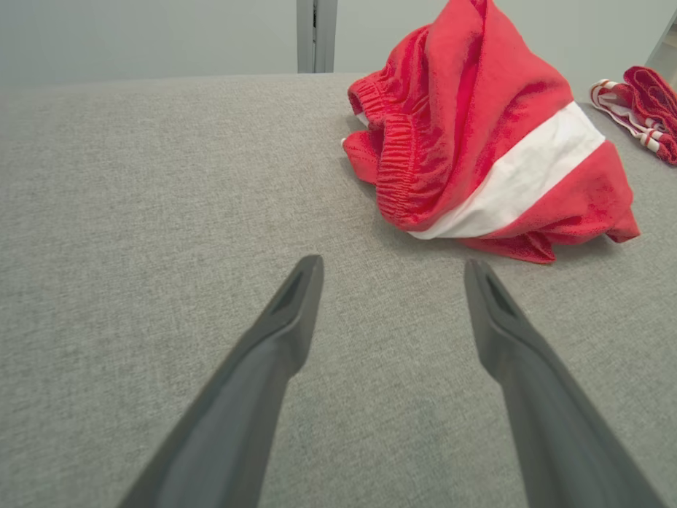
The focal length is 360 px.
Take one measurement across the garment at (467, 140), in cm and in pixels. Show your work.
Physical size ≈ 15.9 cm
Opposite edges: (392, 52), (555, 243)
Size in pixels = √((555 - 392)² + (243 - 52)²) = 251 px
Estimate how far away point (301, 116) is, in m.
0.284
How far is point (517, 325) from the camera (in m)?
0.080
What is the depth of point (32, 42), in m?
0.495
